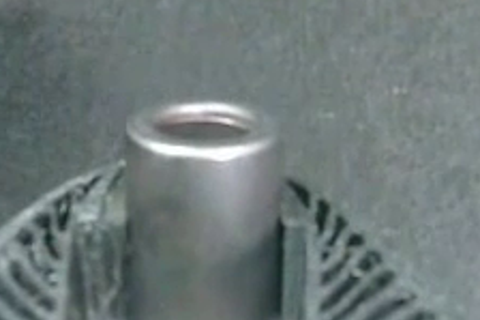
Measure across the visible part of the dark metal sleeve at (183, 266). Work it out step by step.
Actual span: about 1.9 cm
Edges: (125, 266), (279, 266)
Apparent span = 279 - 125 = 154 px
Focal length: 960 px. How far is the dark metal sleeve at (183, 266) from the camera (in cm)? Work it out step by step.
Distance = focal length * actual span / apparent span = 960 * 1.9 / 154 = 11.8 cm
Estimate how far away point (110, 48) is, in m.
0.20
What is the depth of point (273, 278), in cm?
12.3
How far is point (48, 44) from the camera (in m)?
0.21
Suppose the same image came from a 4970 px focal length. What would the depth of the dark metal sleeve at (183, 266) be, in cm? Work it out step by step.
Distance = focal length * actual span / apparent span = 4970 * 1.9 / 154 = 61.3 cm
